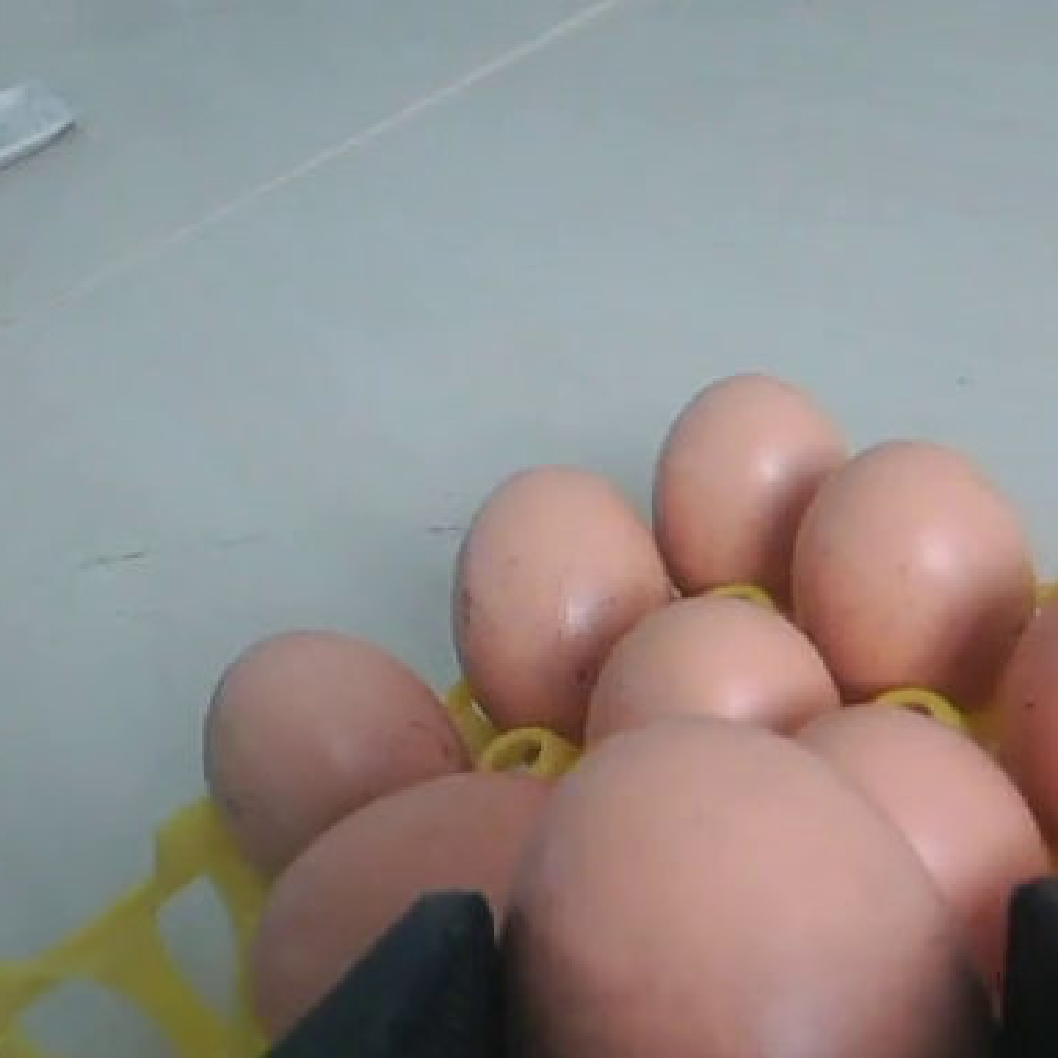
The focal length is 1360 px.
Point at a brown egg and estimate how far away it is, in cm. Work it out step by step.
Position in the image: (321, 725)
Opposite edges: (209, 791), (414, 676)
Size in pixels = √((414 - 209)² + (791 - 676)²) = 235 px
True size ≈ 3.8 cm
Depth = focal length × true size / size in pixels = 1360 × 3.8 / 235 = 22.0 cm
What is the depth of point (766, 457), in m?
0.256
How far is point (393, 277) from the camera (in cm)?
55.0
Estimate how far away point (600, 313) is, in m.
0.472
